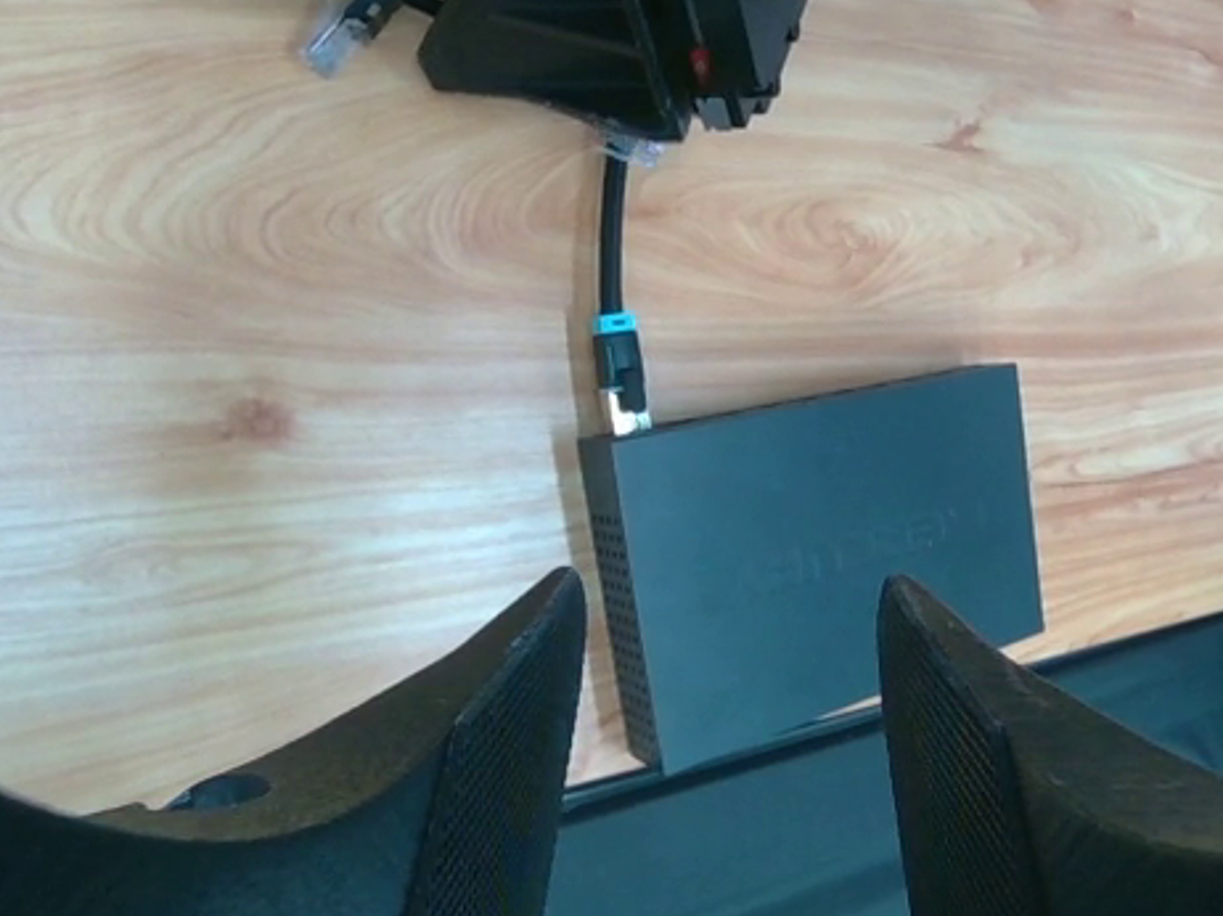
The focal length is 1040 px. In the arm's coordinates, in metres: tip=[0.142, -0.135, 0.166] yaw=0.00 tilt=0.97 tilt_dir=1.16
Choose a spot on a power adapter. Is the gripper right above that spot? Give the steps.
Power adapter: pixel (753, 530)
Spot straight below the gripper: (443, 532)
Gap right in the picture ≈ 0.086 m
Gap up in the picture ≈ -0.001 m
Picture right, in the arm's axes = (cos(yaw), sin(yaw)) = (cos(0.00), sin(0.00)) = (1.000, 0.000)
Picture up, in the arm's axes = (-sin(yaw), cos(yaw)) = (0.000, 1.000)
Move = gap right × picture right + gap up × picture up = 0.086 × (1.000, 0.000) + (-0.001) × (0.000, 1.000) = (0.086, -0.001) m
New position = tip + move = (0.142, -0.135) + (0.086, -0.001) = (0.228, -0.136) m
Distance to move = √(0.086² + (-0.001)²) = 0.086 m
Lined up (within 0.02 m)? 0.086 ≥ 0.02, so no
